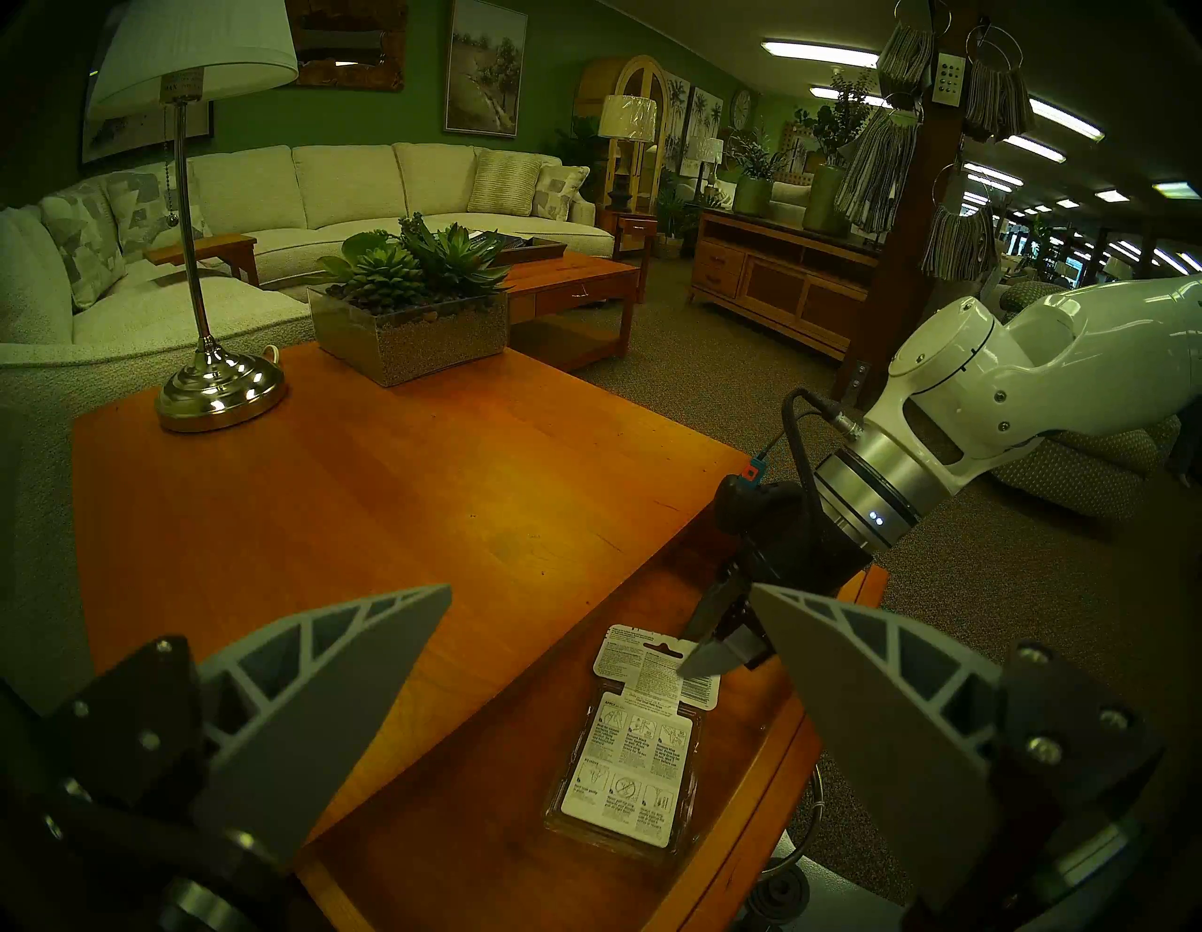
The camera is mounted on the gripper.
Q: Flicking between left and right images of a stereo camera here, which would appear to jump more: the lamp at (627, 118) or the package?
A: the package
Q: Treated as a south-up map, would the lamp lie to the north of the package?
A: no
